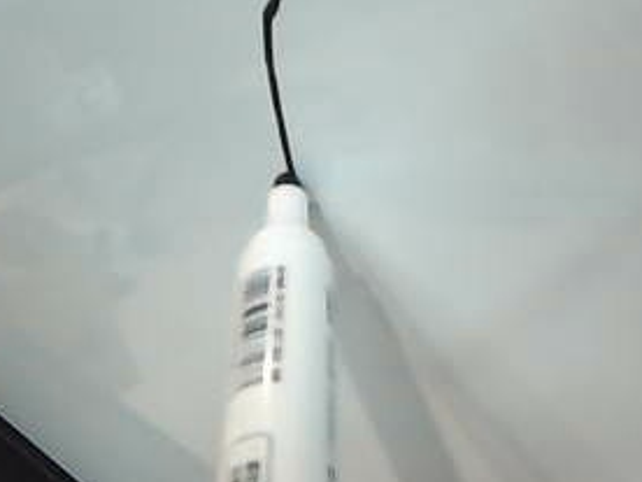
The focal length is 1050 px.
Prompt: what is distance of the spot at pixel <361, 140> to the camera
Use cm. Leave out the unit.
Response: 17.5

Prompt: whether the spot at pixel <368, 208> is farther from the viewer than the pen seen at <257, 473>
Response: Yep

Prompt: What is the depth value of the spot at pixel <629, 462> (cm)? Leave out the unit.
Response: 15.7

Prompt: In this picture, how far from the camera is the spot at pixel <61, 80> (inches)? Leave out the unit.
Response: 10.3

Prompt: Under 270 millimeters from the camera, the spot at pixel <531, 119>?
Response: Yep

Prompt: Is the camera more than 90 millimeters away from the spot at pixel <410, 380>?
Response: Yep

